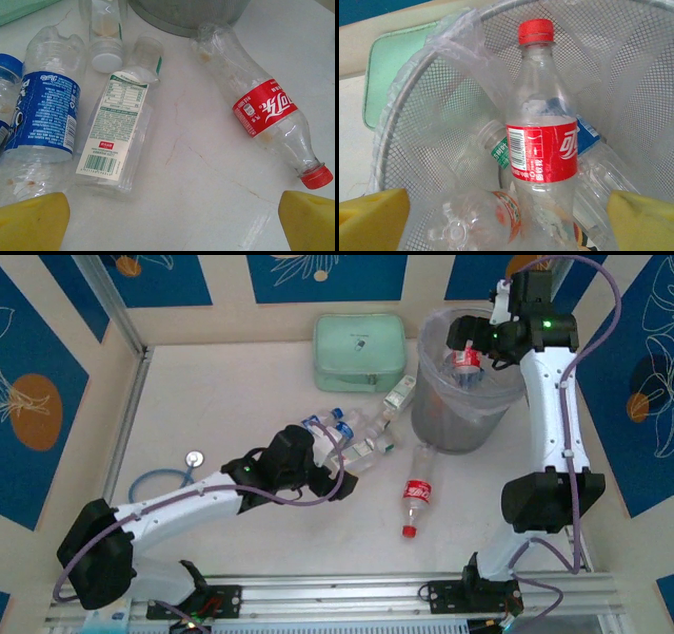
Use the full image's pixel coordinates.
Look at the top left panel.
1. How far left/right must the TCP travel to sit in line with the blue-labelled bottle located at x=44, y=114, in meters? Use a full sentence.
The side offset from the fingertips to the blue-labelled bottle located at x=44, y=114 works out to 0.115 meters to the left.
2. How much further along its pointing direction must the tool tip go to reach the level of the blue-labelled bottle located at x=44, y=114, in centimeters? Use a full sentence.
The axial distance from the jaws to the blue-labelled bottle located at x=44, y=114 is 10.9 centimeters.
